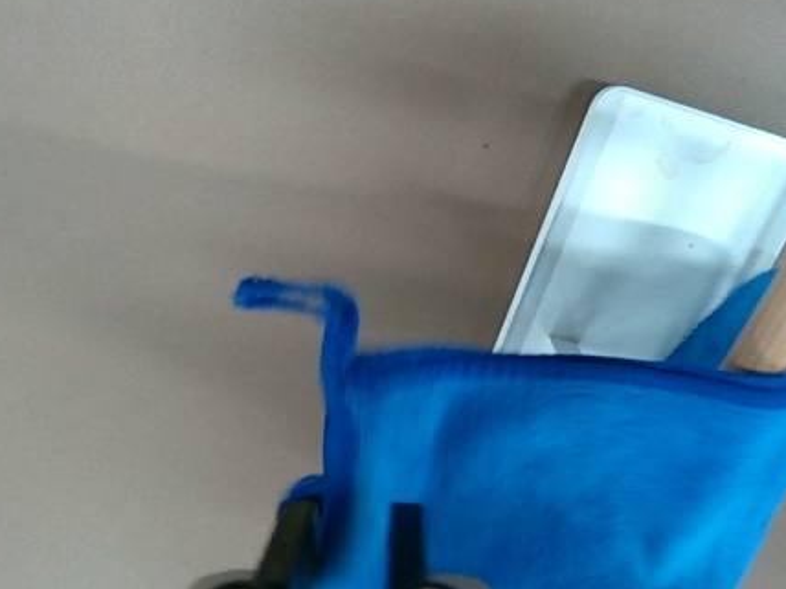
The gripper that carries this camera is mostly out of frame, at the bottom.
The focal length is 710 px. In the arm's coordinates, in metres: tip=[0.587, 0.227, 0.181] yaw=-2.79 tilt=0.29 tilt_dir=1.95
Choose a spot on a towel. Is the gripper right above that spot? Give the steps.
Towel: pixel (573, 490)
Going straight down, the gripper lands at: (350, 573)
Error right in the picture ≈ 0.056 m
Error up in the picture ≈ 0.007 m
Picture right, in the arm's axes = (cos(yaw), sin(yaw)) = (cos(-2.79), sin(-2.79)) = (-0.939, -0.344)
Picture up, in the arm's axes = (-sin(yaw), cos(yaw)) = (0.344, -0.939)
Move = error right × picture right + error up × picture up = 0.056 × (-0.939, -0.344) + 0.007 × (0.344, -0.939) = (-0.050, -0.026) m
Goal = tip + move = (0.587, 0.227) + (-0.050, -0.026) = (0.537, 0.201) m
Length of the move = √((-0.050)² + (-0.026)²) = 0.056 m
Lined up (within 0.02 m)? 0.056 ≥ 0.02, so no
